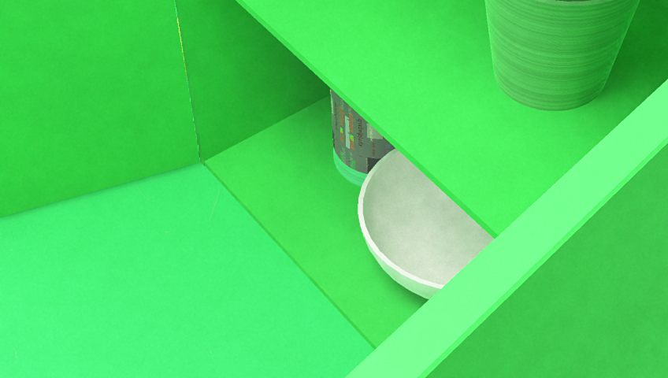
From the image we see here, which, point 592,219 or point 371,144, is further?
point 371,144

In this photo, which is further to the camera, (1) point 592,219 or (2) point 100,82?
(2) point 100,82

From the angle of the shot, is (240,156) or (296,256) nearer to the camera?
(296,256)

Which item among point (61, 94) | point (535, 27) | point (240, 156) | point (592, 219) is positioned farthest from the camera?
point (240, 156)

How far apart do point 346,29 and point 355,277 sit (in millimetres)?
199

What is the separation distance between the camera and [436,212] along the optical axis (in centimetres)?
84.2

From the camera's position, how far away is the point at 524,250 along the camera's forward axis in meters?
0.314

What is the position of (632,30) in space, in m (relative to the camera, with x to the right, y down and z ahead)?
(0.161, -0.085, 0.669)

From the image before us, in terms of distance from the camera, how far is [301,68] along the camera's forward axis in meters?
0.890

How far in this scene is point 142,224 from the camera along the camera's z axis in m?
0.856

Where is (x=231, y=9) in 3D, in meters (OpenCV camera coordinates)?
(-0.067, -0.118, 0.811)

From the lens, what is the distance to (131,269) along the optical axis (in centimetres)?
83.0

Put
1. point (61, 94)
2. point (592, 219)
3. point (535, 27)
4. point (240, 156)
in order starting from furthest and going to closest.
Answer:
point (240, 156)
point (61, 94)
point (535, 27)
point (592, 219)

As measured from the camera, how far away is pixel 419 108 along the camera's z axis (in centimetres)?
63.4

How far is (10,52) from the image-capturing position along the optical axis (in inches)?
30.11

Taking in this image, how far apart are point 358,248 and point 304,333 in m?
0.074

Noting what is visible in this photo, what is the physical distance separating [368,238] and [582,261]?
1.434 feet

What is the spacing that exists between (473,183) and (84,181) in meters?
0.359

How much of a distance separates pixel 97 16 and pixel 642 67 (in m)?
0.332

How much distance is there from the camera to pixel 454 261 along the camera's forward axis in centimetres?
81.5

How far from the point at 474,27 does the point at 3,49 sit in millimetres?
292

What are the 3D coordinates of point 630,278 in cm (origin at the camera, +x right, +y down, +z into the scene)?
(9.1, 2.7, 38.1)

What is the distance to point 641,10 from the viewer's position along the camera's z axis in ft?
2.229
